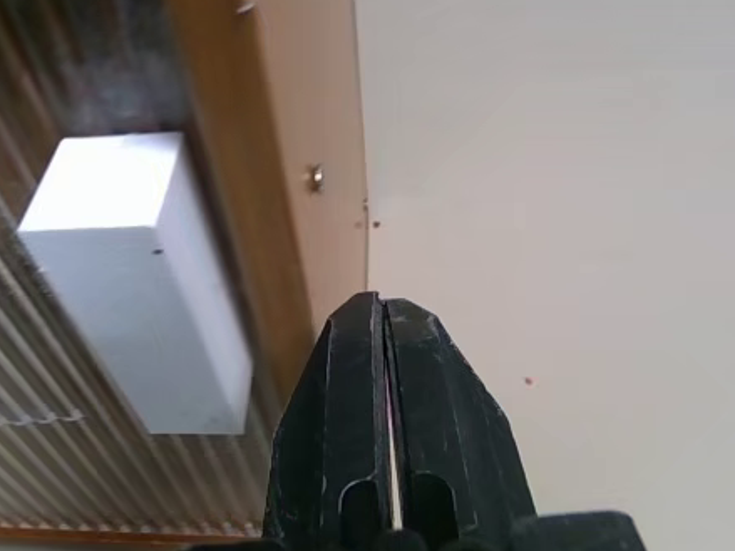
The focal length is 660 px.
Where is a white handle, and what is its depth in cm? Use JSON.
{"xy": [139, 280], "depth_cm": 8.0}
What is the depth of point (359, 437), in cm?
7.4
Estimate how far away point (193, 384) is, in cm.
9.7
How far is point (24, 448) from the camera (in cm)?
14.7
